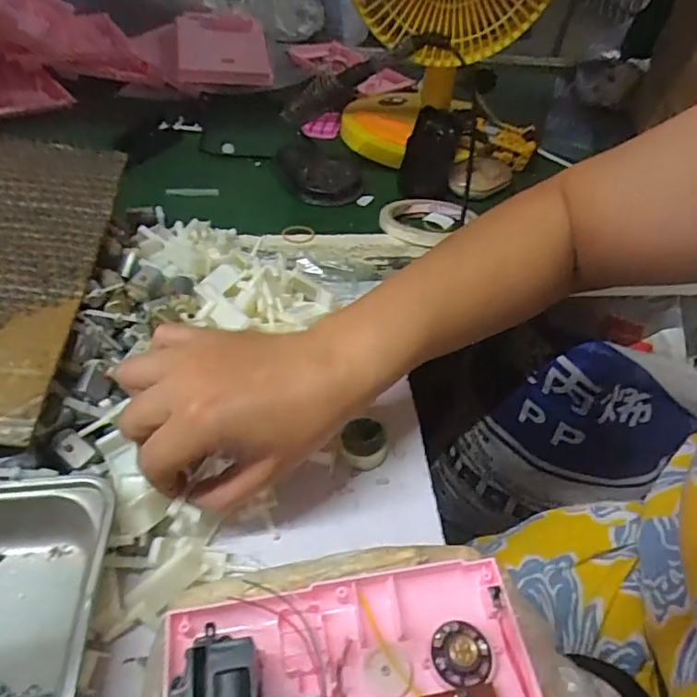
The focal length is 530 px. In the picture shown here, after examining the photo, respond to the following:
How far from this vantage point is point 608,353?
24.54 inches

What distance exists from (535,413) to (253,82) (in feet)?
1.969

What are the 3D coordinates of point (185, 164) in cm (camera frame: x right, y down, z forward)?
(-18.7, -21.1, 61.1)

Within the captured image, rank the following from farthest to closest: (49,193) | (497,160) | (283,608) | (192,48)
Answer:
1. (192,48)
2. (497,160)
3. (49,193)
4. (283,608)

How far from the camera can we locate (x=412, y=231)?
1.676 ft

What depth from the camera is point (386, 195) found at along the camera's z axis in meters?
0.593

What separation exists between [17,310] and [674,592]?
419 millimetres

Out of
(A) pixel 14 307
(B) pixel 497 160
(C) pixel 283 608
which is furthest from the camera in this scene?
(B) pixel 497 160

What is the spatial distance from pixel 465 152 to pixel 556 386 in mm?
315

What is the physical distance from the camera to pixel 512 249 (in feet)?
1.113

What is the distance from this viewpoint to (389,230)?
0.519 meters

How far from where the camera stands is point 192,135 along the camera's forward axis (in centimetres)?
65.0

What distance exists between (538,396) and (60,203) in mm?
594

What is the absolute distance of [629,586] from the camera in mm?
345

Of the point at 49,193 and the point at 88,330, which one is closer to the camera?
the point at 88,330

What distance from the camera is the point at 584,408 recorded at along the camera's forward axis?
0.664m

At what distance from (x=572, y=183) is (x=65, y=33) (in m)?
0.709

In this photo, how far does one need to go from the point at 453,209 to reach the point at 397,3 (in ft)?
0.721

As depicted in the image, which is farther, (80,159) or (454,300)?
(80,159)

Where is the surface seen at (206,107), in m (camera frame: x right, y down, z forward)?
(-0.177, -0.302, 0.666)

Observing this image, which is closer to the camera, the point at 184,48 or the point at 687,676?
the point at 687,676

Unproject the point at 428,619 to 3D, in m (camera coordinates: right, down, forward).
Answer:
(0.040, 0.135, 0.265)

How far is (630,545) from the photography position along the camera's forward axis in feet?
1.249
